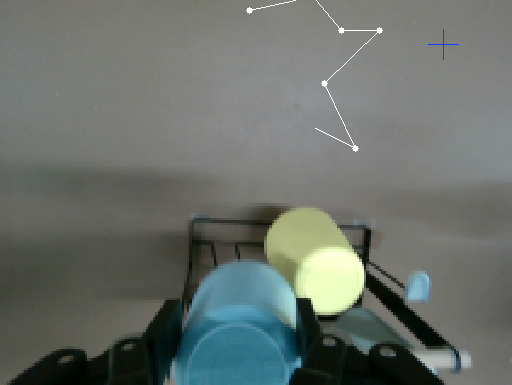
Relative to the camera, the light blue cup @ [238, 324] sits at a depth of 0.123 m.
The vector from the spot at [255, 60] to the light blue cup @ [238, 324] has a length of 0.307 m.
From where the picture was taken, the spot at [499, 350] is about 0.481 m away.
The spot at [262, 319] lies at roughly 0.127 m from the camera.
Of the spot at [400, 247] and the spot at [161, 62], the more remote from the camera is the spot at [400, 247].
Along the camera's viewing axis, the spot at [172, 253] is 0.375 m out.
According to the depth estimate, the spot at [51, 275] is 0.357 m from the camera.
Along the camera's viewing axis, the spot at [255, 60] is 0.352 m out.
